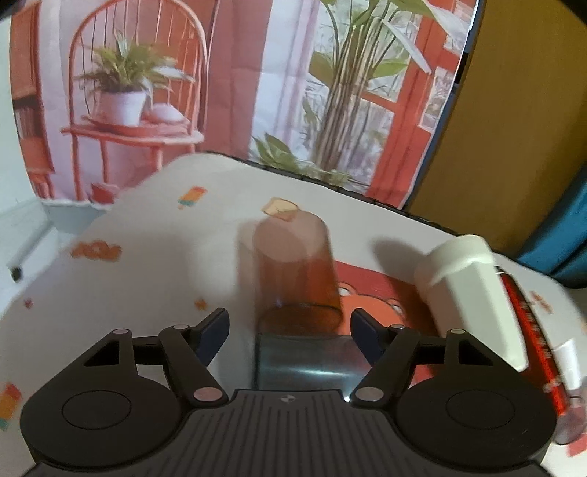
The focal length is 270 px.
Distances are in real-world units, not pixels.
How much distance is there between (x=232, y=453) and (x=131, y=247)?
262mm

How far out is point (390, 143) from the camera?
0.524 meters

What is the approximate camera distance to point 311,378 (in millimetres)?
131

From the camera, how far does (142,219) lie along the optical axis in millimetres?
283

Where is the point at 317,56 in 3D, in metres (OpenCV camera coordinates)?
(0.056, -0.365, 0.425)

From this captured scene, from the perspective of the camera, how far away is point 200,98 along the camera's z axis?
19.68 inches

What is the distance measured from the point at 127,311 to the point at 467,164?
0.613 meters

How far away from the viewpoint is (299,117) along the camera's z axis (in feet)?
1.697

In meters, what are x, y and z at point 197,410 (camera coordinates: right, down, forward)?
(-0.021, 0.038, 0.054)

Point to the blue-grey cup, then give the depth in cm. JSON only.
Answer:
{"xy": [304, 358], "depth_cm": 13.8}

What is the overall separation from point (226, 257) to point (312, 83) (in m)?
0.401

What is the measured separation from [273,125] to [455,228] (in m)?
0.455

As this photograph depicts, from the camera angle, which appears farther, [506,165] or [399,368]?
[506,165]

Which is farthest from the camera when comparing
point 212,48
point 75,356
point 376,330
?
point 212,48

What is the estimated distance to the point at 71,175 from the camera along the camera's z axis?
24.84 inches

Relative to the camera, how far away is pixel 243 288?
0.799ft

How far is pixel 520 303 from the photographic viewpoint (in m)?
0.219

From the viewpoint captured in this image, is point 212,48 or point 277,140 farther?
point 277,140
